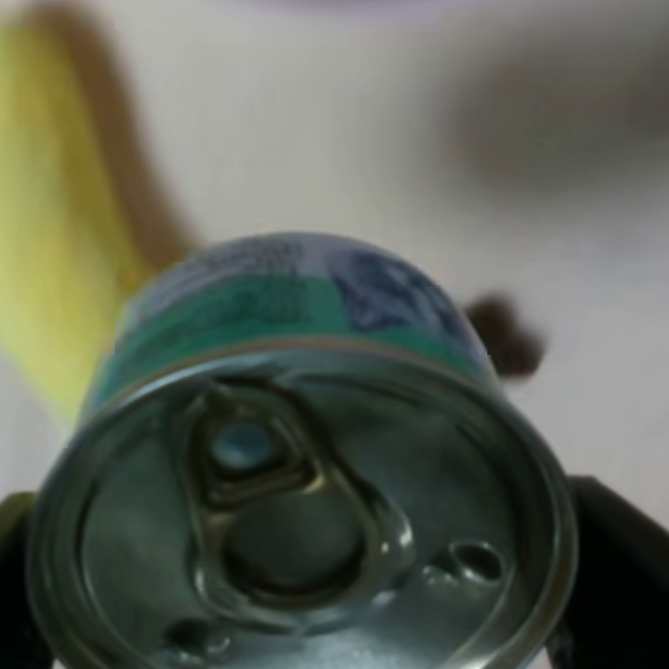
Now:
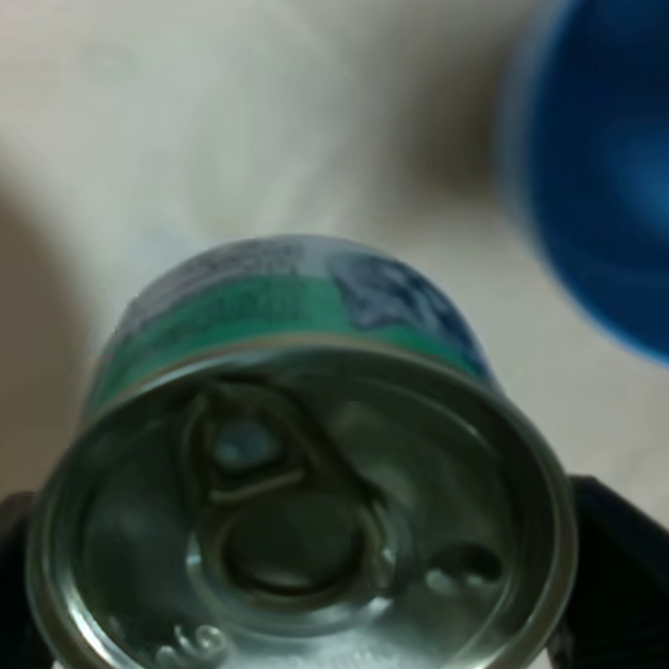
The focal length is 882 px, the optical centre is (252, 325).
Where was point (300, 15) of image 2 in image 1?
out of view
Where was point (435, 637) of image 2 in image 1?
moved
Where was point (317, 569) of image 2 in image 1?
moved
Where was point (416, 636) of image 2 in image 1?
moved
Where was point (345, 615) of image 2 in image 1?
moved
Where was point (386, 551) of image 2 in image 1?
moved
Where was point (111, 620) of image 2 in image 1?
moved
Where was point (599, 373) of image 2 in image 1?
out of view
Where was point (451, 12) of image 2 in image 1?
out of view
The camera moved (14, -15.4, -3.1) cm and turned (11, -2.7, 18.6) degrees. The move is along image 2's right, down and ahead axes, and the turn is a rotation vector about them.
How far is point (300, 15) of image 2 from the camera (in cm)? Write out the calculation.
Match in image 1: out of view, so can't triangulate
Depth by eye ≈ 23.0 cm
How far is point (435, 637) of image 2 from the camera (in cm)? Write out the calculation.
Match in image 1: it moved, so can't triangulate
Depth by eye ≈ 9.8 cm
